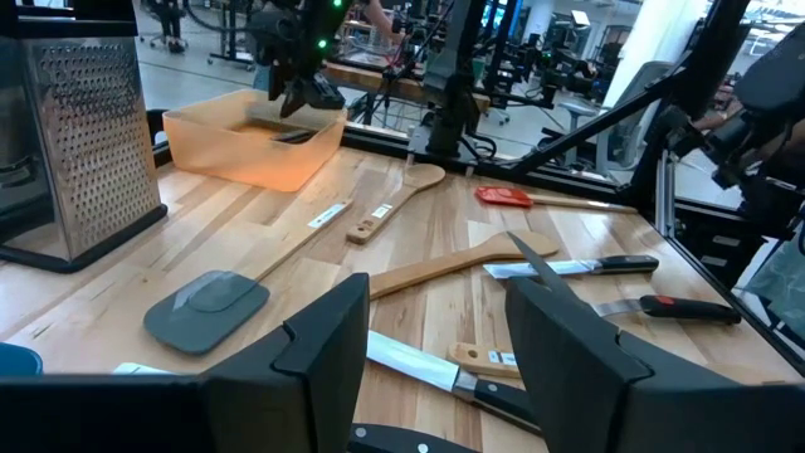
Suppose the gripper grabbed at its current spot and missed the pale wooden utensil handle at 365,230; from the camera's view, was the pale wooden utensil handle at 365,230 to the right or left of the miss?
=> left
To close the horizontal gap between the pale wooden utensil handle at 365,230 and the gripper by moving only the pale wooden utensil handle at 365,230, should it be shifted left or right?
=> right
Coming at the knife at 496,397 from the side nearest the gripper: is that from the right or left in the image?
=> left
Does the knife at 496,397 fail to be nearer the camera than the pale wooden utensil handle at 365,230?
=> no
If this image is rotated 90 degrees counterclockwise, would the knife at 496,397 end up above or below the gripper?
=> above
